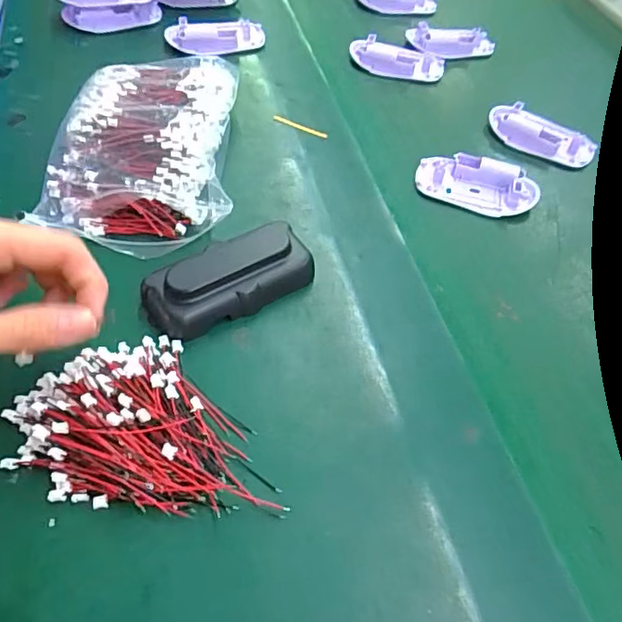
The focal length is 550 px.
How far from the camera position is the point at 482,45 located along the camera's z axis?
22.76 inches

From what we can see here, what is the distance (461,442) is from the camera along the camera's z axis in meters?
0.301

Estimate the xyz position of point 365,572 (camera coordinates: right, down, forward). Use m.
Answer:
(0.026, 0.124, 0.261)

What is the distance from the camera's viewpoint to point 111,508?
273 mm

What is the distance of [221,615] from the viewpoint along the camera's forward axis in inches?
9.67

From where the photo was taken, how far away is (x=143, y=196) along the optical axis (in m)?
0.381

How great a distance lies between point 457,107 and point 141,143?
1.047 feet

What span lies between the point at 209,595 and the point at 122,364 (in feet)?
0.436

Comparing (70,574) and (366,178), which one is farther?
(366,178)

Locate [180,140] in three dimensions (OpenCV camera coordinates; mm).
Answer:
(-94, -123, 396)

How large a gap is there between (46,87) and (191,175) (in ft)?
0.662

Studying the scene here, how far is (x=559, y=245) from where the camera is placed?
412 millimetres

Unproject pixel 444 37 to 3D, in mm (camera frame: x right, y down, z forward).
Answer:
(140, -287, 577)

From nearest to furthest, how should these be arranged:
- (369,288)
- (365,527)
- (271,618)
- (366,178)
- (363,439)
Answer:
(271,618)
(365,527)
(363,439)
(369,288)
(366,178)

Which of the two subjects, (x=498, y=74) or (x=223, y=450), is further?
(x=498, y=74)

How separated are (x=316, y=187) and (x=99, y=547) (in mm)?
286

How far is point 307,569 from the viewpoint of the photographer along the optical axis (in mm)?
261

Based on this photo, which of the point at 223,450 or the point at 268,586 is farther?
the point at 223,450

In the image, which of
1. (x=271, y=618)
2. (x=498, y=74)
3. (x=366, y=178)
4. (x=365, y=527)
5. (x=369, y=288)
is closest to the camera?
(x=271, y=618)

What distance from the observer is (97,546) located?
26.2cm

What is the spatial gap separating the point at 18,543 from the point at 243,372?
5.49 inches

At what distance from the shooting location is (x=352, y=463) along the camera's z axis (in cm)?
29.3

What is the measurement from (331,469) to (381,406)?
4.7 centimetres
